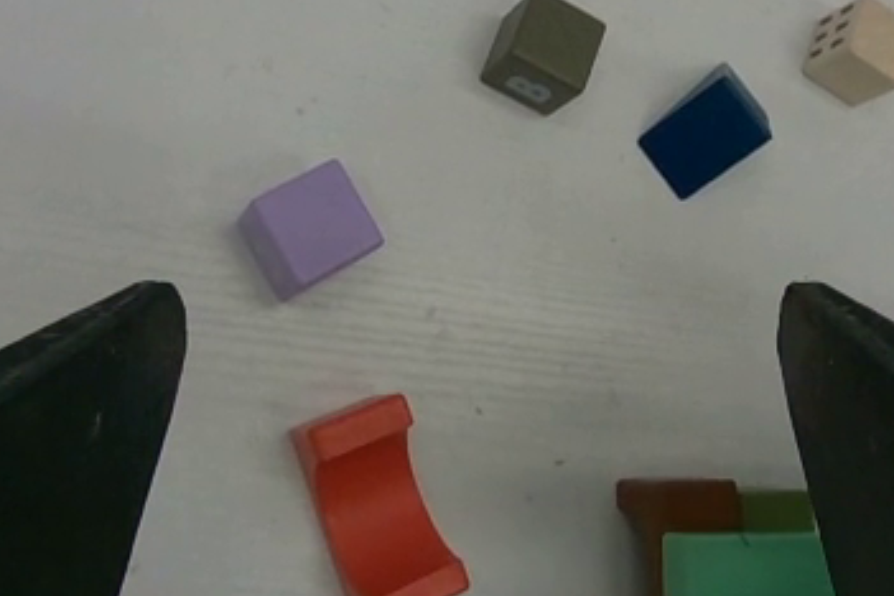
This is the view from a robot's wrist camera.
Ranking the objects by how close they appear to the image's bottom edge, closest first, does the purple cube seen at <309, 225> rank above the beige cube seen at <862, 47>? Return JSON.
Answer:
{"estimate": "yes"}
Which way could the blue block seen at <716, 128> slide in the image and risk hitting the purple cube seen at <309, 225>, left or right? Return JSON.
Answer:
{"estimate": "left"}
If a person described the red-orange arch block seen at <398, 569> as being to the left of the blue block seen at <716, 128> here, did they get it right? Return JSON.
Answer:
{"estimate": "yes"}
